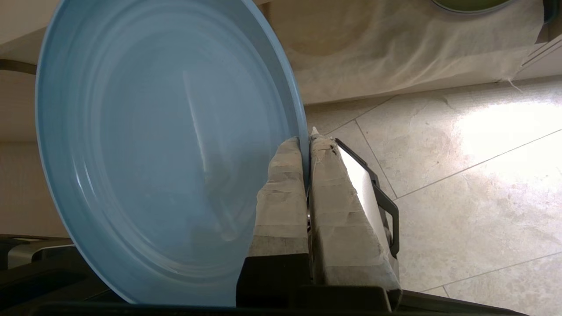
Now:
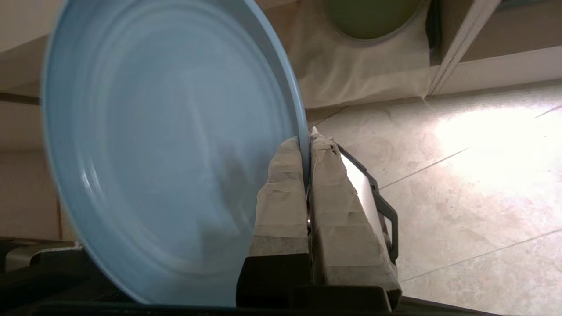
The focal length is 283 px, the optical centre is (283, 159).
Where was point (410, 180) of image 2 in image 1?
[467, 174]
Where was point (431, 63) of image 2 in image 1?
[538, 39]
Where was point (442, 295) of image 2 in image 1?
[502, 297]
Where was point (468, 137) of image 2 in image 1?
[537, 128]
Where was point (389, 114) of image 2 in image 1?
[446, 103]
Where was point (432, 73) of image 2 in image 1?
[528, 53]
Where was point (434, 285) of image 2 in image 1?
[493, 287]
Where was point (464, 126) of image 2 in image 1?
[532, 116]
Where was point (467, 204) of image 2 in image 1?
[533, 200]
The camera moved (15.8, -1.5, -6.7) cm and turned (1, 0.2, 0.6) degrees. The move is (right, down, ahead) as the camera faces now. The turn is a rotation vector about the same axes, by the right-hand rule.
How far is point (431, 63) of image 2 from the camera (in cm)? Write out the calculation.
In image 1: (538, 39)
Lens distortion: small
Without the rotation = (538, 39) rotated by (-1, -0.2, -0.6) degrees = (533, 43)
Parallax in x = 533 - 431 = 102 px
Pixels from centre = 533 - 283 = 250 px
Depth = (focal length * move right - pixels from centre * move ahead) / parallax = (283 * 15.8 - 250 * (-6.7)) / 102 = (4471.4 - (-1675)) / 102 = 6146.4 / 102 = 60.3 cm
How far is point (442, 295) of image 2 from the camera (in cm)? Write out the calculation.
In image 1: (502, 297)
Lens distortion: small
Without the rotation = (502, 297) rotated by (-1, -0.2, -0.6) degrees = (504, 300)
Parallax in x = 504 - 442 = 62 px
Pixels from centre = 504 - 283 = 221 px
Depth = (focal length * move right - pixels from centre * move ahead) / parallax = (283 * 15.8 - 221 * (-6.7)) / 62 = (4471.4 - (-1480.7)) / 62 = 5952.1 / 62 = 96.0 cm
